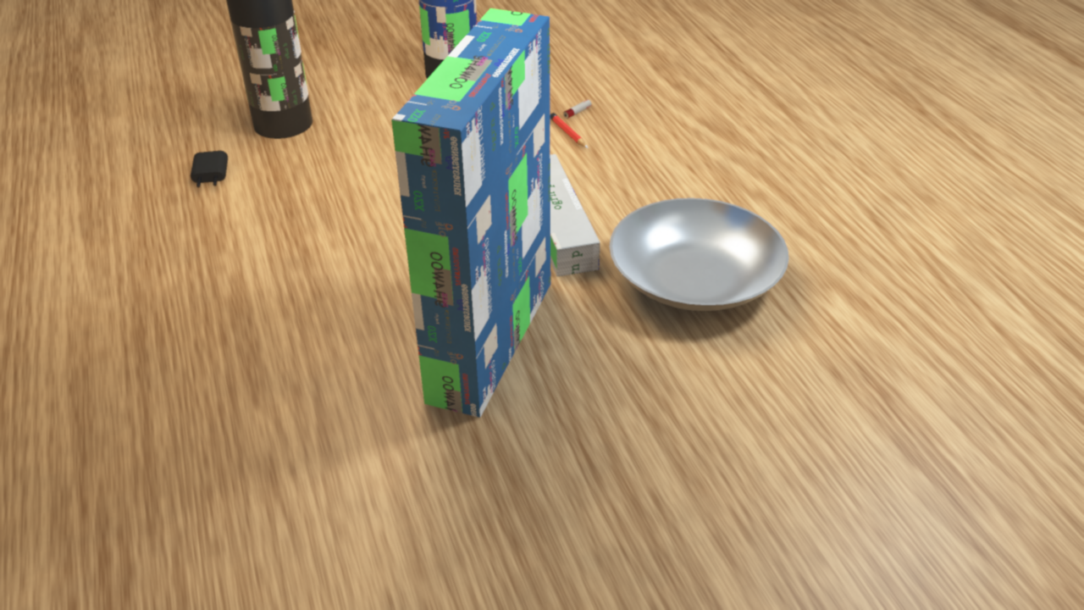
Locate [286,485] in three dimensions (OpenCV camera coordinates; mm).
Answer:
(-217, 153, 876)

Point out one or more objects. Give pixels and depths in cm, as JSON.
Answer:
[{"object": "charger", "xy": [209, 167], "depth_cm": 122.8}, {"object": "pencil", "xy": [567, 130], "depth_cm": 130.7}]

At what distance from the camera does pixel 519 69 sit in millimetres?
840

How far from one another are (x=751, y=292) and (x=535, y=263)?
22.4 centimetres

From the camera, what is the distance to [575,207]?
1.124 m

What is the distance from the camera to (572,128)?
1.326 meters

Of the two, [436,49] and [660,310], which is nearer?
[660,310]

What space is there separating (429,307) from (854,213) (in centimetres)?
55.8

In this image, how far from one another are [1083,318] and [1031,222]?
0.166 metres

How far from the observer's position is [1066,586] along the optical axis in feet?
2.599

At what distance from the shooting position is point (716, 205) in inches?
44.35

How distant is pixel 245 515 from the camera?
2.793 feet

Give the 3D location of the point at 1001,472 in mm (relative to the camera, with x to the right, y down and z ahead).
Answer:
(393, 143, 880)

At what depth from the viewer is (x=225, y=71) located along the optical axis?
1.453m

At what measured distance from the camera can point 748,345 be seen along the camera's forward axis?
1.006 metres

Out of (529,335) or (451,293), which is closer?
(451,293)

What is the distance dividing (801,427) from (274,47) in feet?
2.496

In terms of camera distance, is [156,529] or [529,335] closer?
[156,529]
